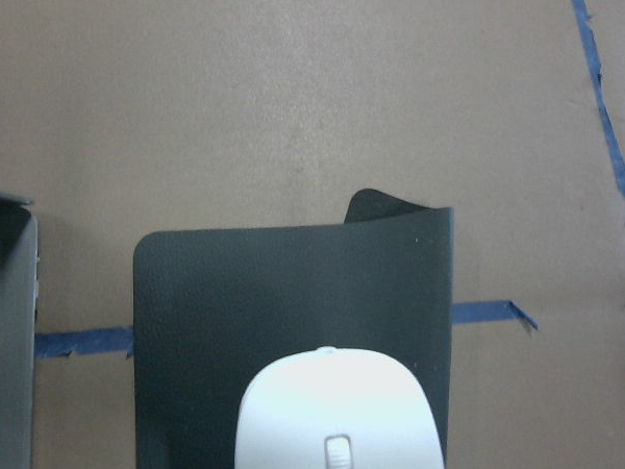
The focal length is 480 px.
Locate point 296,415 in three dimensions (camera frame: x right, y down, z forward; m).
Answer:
(-0.004, 0.050, 0.134)

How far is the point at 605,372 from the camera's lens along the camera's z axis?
0.815 ft

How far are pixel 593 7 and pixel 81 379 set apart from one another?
367 mm

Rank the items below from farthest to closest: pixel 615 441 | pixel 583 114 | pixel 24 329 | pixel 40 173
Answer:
pixel 583 114 > pixel 615 441 > pixel 40 173 > pixel 24 329

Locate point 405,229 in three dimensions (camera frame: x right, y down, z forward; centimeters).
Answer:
(4.4, -0.2, 23.1)

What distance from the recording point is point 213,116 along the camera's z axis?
9.36 inches

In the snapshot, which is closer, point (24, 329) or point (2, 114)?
point (24, 329)

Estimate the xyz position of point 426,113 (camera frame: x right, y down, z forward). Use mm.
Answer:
(62, -66, 267)

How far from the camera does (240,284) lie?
215 millimetres

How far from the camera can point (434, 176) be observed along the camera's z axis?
0.257 meters

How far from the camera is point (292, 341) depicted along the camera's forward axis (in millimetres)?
211

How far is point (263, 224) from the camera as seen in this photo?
0.749ft

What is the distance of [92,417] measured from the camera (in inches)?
7.51

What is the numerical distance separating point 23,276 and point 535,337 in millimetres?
237

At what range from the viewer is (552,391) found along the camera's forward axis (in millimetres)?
239

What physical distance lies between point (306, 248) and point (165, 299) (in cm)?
6.7

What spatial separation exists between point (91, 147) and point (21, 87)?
4.3 cm

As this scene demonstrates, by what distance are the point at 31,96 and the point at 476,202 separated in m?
0.223

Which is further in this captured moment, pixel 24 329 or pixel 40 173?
pixel 40 173

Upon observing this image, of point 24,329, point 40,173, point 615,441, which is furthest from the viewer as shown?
point 615,441

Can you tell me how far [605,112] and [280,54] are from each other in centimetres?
20.0

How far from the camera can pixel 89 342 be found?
0.198 metres

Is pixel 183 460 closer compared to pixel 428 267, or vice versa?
pixel 183 460
